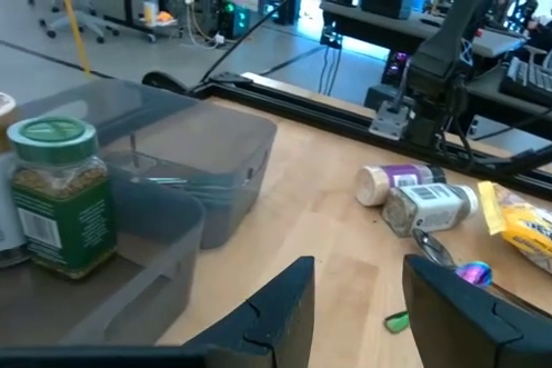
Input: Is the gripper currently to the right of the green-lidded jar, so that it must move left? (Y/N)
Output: Y
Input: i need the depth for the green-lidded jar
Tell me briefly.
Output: The camera is 21.7 cm from the green-lidded jar.
